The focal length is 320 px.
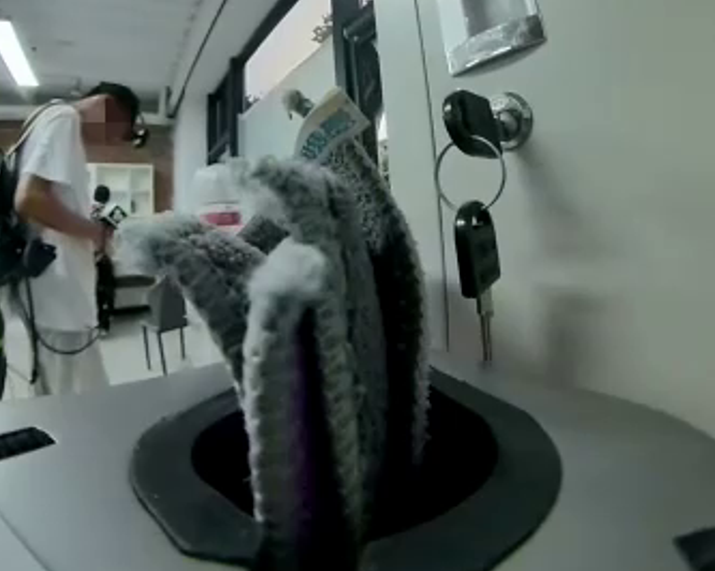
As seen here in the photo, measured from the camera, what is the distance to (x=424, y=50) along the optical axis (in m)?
0.119

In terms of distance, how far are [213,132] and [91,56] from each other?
59.87 inches

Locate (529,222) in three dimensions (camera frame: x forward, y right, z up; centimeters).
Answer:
(10.4, 6.0, 1.9)

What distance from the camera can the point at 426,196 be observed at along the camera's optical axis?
13.9 cm

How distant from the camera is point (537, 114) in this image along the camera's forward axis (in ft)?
0.300

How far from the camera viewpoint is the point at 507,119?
0.097 m

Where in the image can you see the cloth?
(305, 284)

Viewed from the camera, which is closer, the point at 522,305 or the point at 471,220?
the point at 471,220

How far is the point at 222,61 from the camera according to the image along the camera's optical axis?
7.496 feet

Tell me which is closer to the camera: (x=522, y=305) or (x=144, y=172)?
(x=522, y=305)

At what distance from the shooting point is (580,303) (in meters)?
0.096

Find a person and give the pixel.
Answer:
[59,239]

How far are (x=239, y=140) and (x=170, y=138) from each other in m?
1.789

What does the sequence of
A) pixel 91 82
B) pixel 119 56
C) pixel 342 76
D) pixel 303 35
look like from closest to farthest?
pixel 342 76 < pixel 303 35 < pixel 119 56 < pixel 91 82

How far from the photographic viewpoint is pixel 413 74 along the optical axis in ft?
0.417

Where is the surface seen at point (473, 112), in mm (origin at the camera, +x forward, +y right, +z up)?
(85, 36, 50)

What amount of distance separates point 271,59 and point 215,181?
1.354m

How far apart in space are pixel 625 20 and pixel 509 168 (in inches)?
2.46

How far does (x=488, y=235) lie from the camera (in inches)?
3.55
